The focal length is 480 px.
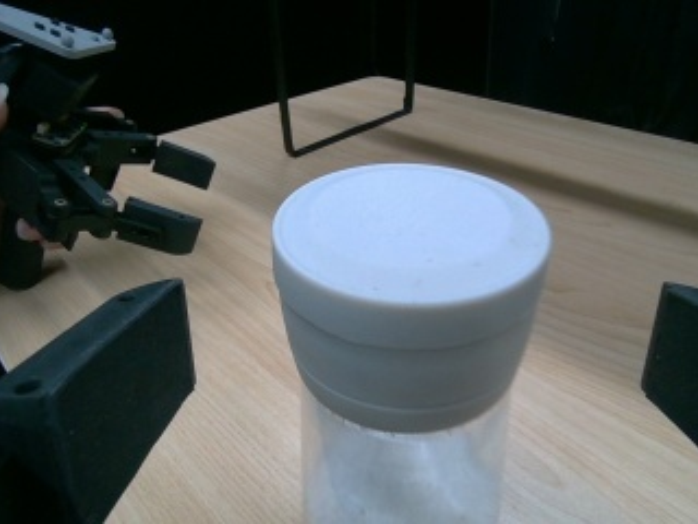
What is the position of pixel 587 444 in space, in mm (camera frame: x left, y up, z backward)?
(-87, -66, -168)

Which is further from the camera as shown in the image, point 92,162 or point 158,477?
point 92,162

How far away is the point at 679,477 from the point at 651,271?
0.409ft

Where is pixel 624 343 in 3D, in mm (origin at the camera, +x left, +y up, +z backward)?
(-125, -37, -207)

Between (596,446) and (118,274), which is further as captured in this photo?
(118,274)

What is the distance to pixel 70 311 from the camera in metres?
0.233

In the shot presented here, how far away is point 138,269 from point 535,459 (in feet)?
0.702

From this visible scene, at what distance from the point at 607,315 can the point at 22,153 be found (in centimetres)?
27.3

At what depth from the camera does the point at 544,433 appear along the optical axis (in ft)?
0.564

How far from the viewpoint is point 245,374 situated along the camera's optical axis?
202 mm

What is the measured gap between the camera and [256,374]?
0.202 meters

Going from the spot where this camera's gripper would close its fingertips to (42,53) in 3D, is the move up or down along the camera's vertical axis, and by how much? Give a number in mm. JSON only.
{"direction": "up", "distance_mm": 92}

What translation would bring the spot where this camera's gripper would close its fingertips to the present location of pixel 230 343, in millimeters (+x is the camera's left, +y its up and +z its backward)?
(68, -30, -104)

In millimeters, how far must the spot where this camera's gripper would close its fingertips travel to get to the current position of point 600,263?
191

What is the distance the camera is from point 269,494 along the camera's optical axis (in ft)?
0.522

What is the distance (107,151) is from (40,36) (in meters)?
0.057

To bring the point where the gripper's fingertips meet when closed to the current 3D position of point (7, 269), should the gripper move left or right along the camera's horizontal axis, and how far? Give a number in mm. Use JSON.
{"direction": "left", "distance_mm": 183}

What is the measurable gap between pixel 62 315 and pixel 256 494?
0.136 m

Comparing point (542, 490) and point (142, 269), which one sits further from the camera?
point (142, 269)

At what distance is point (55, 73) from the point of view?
20.1 cm

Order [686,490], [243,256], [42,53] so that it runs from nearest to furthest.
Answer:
[686,490]
[42,53]
[243,256]

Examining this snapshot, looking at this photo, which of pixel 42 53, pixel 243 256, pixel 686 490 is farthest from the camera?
pixel 243 256

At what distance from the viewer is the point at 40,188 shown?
7.92 inches

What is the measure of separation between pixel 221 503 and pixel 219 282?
0.119 metres

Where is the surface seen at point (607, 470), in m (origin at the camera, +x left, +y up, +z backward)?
(-0.090, -0.072, -0.159)

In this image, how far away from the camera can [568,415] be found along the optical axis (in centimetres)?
17.7

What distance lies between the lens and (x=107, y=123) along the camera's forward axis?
24.5 centimetres
